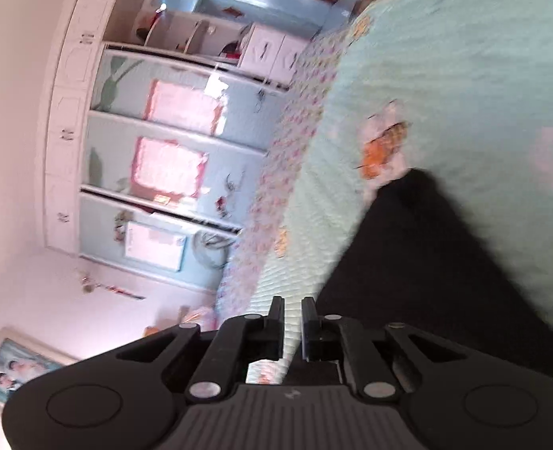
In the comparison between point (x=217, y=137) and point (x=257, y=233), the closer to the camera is point (x=257, y=233).
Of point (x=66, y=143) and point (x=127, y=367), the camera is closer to point (x=127, y=367).
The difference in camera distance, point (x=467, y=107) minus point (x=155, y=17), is -1.62 meters.
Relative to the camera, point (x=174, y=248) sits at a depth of 2.56 meters.
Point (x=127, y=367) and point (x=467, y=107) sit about 0.22 meters from each other.
